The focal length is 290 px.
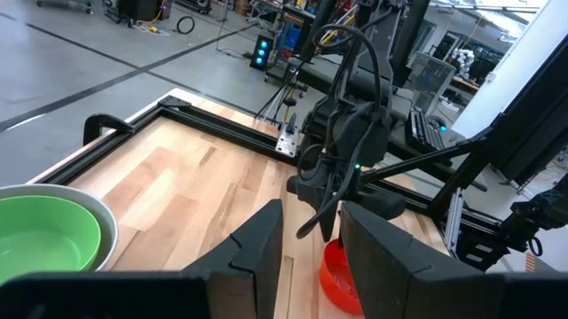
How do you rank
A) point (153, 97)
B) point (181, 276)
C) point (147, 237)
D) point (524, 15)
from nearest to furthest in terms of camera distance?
point (181, 276) → point (147, 237) → point (153, 97) → point (524, 15)

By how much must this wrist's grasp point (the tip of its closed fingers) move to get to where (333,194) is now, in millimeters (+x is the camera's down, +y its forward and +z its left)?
(24, 271, -52)

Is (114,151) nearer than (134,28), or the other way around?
(114,151)

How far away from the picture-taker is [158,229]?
41.7 centimetres

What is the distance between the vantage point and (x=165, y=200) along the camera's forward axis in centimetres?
46.7

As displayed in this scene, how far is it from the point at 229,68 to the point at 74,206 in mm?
3862

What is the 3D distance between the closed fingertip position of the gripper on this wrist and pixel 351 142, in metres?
0.252

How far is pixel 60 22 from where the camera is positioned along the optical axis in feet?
10.258

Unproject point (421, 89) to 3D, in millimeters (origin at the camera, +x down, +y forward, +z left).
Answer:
(-848, 3349, -1577)

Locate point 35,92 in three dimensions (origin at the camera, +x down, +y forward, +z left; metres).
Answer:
(-0.489, 1.991, 1.755)

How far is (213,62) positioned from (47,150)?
8.660 ft

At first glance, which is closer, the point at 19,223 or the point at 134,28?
the point at 19,223

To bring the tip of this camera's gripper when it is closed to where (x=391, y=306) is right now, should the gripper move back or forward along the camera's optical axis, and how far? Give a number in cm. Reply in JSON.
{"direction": "back", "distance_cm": 4.2}

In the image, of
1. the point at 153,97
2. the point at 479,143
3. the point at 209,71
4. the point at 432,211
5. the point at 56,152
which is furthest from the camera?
the point at 209,71

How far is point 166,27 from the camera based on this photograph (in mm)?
4370

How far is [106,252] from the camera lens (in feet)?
0.962

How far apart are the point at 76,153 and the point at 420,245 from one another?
0.538 metres

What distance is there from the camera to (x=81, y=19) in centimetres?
338.9

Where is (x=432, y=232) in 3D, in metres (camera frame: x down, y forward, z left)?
(0.168, 0.682, -0.349)

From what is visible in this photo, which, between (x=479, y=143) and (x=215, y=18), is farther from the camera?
(x=215, y=18)

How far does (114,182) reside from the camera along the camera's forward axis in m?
0.457

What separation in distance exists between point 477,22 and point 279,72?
3.025m

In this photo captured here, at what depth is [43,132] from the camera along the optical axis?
1710 millimetres

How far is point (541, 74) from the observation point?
532 mm

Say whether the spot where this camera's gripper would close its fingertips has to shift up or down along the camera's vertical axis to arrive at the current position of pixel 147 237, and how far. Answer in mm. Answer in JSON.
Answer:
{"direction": "down", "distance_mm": 86}

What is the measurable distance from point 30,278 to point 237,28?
20.008 feet

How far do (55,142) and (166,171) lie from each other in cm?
162.4
